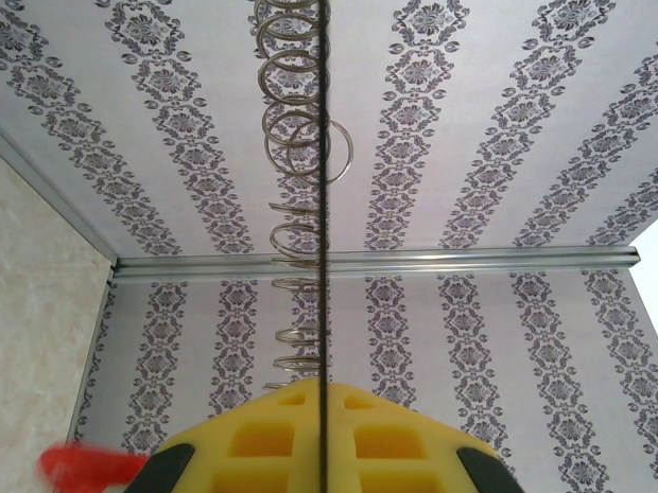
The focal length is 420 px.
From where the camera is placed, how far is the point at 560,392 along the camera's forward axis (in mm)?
683

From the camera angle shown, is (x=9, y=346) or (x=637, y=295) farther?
(x=637, y=295)

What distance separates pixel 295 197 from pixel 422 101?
240mm

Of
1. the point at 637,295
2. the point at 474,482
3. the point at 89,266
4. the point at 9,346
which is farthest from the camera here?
the point at 637,295

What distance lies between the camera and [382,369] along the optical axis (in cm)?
70.5

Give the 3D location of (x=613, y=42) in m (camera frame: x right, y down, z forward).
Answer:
(0.288, -0.206, 0.424)

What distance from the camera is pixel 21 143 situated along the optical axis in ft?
1.675

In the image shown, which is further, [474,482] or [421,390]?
[421,390]

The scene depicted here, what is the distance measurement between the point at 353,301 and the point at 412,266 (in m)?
0.127

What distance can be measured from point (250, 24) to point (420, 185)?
1.079 feet

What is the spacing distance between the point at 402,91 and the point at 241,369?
507 millimetres

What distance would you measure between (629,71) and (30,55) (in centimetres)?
62.7

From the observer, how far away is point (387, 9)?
384 mm

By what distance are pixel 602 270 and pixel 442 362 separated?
0.366m

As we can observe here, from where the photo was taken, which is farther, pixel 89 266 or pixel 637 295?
pixel 637 295

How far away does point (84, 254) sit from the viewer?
2.051ft

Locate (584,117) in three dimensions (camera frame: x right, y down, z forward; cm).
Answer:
(31.1, -15.8, 51.0)

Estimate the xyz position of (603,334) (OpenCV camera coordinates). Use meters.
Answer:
(0.480, 0.154, 0.730)

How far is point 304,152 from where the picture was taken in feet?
1.798

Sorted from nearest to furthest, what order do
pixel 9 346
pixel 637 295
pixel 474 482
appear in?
pixel 474 482, pixel 9 346, pixel 637 295

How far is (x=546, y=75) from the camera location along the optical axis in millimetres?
456

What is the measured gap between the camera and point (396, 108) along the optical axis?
488 millimetres

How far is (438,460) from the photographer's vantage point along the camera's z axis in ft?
0.199
